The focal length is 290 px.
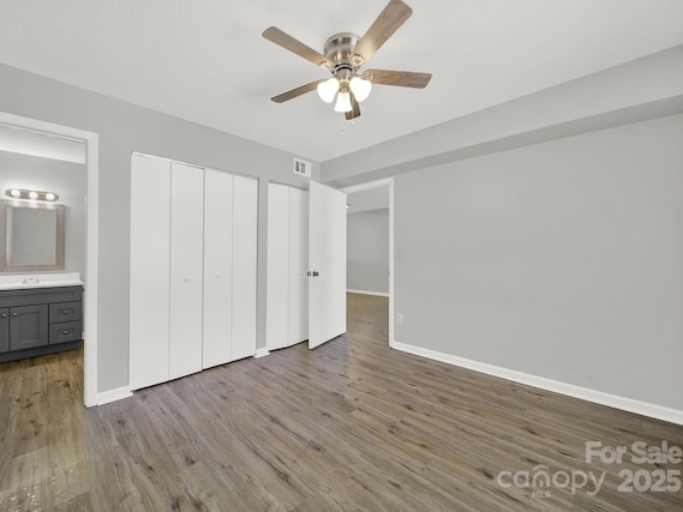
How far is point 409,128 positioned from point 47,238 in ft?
15.4

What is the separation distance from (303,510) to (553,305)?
2.62 meters

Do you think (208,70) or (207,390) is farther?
(207,390)

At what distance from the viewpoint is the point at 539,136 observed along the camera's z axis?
2613 mm

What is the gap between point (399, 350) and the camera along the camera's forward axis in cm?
369

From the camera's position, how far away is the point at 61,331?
10.6 feet

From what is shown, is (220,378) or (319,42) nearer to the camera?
(319,42)

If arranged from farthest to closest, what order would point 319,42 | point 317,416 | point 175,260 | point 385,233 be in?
1. point 385,233
2. point 175,260
3. point 317,416
4. point 319,42

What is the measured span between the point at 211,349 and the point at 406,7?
3.11 m

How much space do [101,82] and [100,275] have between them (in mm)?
1502

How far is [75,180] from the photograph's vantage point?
12.2 feet

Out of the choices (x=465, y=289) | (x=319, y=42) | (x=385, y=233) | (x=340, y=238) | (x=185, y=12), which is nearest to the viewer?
(x=185, y=12)

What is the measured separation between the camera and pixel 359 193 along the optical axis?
6.70m

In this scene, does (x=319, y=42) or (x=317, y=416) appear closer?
(x=319, y=42)

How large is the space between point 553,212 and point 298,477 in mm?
2916

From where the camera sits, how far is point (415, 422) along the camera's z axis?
2.11 metres

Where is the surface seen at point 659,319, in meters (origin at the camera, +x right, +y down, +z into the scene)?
(2.39, 0.48, 2.32)

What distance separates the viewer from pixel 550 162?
272cm

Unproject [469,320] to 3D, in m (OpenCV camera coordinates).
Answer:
(1.37, 0.70, 3.18)

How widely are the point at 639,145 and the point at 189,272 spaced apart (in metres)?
3.97

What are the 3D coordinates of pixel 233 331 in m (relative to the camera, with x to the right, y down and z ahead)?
(-1.21, 0.84, 3.11)

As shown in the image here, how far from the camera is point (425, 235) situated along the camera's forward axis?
3510mm

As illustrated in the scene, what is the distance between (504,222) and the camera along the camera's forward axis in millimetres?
2971
